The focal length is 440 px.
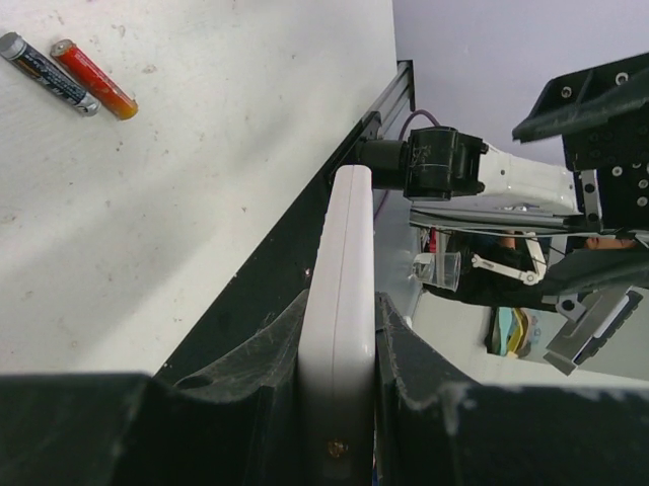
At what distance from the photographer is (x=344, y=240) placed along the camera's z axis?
0.14 metres

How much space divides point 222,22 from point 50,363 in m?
0.23

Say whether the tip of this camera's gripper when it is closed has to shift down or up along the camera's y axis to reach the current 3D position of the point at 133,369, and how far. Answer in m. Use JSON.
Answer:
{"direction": "down", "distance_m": 0.054}

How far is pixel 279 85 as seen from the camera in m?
0.38

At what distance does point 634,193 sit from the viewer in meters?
0.26

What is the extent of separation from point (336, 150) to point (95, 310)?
0.34 m

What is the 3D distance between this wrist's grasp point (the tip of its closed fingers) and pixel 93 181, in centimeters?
15.3

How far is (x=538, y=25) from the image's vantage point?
0.65m

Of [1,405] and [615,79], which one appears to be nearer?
[1,405]

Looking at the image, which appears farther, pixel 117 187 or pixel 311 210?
pixel 311 210

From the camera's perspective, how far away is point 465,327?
2802 millimetres

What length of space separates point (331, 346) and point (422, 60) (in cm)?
76.6

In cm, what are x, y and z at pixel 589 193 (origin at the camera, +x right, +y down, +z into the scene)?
(17.4, -3.2, 27.4)

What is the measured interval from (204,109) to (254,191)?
0.267ft

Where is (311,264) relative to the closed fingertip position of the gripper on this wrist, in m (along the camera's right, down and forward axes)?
(-0.021, 0.005, 0.325)

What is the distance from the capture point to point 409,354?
0.09m

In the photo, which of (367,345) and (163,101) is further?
(163,101)

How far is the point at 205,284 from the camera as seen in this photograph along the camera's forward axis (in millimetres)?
315

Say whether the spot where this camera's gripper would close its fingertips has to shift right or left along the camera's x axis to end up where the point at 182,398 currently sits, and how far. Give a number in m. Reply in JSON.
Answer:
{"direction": "left", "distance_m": 0.019}

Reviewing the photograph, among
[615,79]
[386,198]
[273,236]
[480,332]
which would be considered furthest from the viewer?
[480,332]

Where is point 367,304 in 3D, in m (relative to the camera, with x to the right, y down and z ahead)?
(0.011, 0.015, 0.106)

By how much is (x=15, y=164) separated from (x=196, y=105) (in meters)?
0.12

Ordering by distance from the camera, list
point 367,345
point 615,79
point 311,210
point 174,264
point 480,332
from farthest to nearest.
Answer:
1. point 480,332
2. point 311,210
3. point 174,264
4. point 615,79
5. point 367,345

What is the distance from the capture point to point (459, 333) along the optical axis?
9.143 feet

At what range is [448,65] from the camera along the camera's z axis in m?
0.74

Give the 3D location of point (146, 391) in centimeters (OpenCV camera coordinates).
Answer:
(-1.3, 1.1, 3.4)

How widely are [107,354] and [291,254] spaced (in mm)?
208
